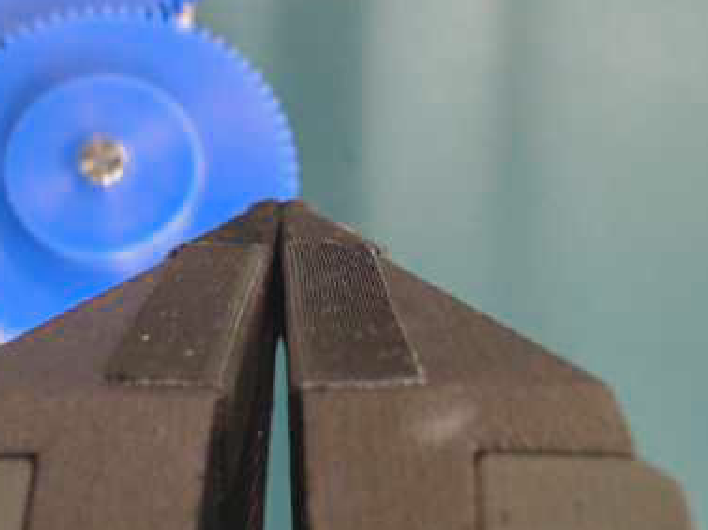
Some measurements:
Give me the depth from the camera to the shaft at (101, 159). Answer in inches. Estimated at 11.6 inches.
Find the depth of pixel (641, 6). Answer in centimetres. 42.8 centimetres, roughly.
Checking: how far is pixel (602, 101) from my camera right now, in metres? 0.408 metres from the camera.
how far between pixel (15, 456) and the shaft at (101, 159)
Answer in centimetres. They're about 21.4 centimetres apart.
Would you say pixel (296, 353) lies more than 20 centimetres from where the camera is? No.
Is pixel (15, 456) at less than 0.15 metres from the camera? Yes.
